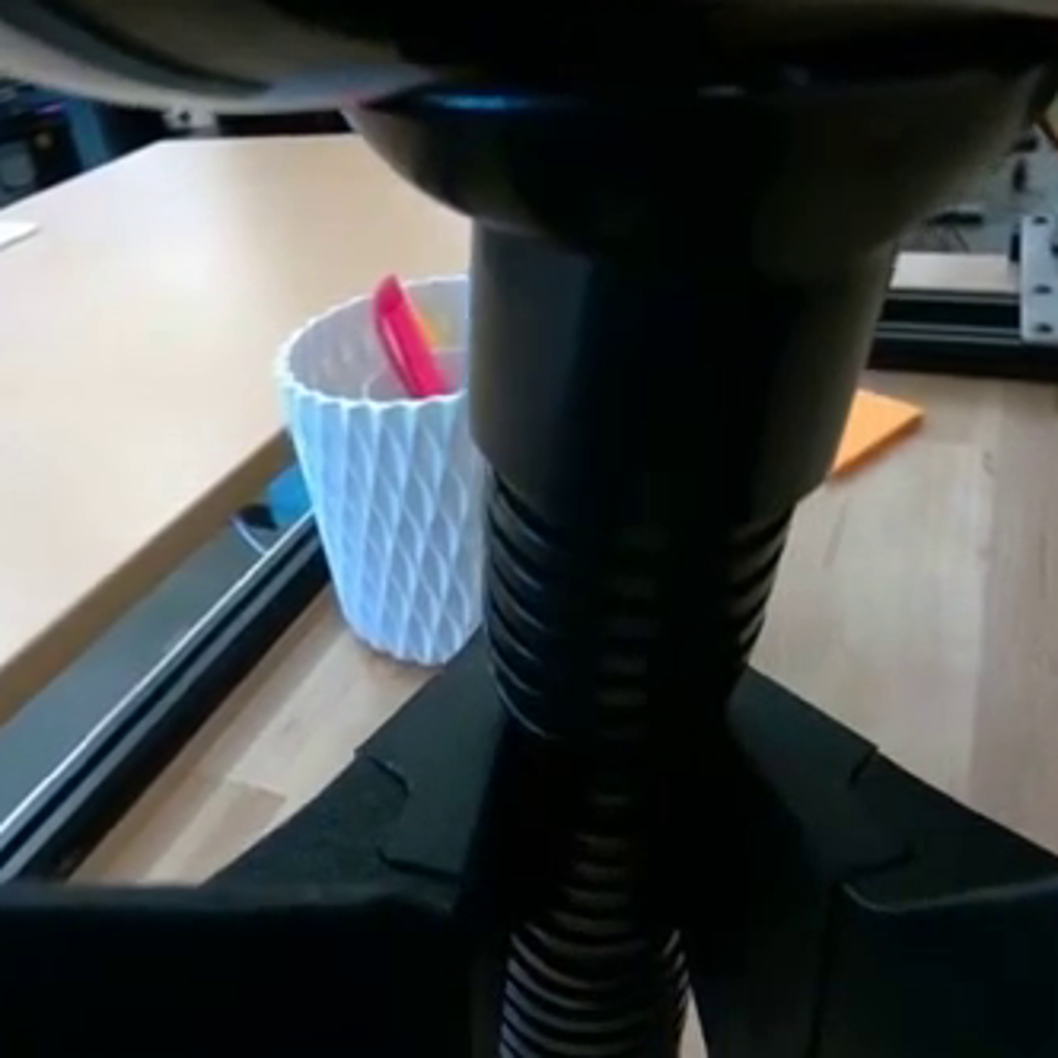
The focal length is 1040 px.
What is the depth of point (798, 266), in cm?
6.1
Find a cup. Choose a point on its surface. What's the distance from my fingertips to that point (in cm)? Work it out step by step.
Where the fingertips would meet: at (596, 674), depth ~ 11.0 cm
Cup: at (384, 485), depth ~ 36.5 cm
Ahead = object depth - fingertip depth = 36.5 - 11.0 = 25.5 cm
Right of the fingertips ~ -5.1 cm
Down from the fingertips ~ -2.2 cm
Total distance = sqrt(ahead**2 + right**2 + down**2) = sqrt(25.5**2 + (-5.1)**2 + (-2.2)**2) = 26.1 cm
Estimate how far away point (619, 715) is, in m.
0.078
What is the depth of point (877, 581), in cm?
42.4
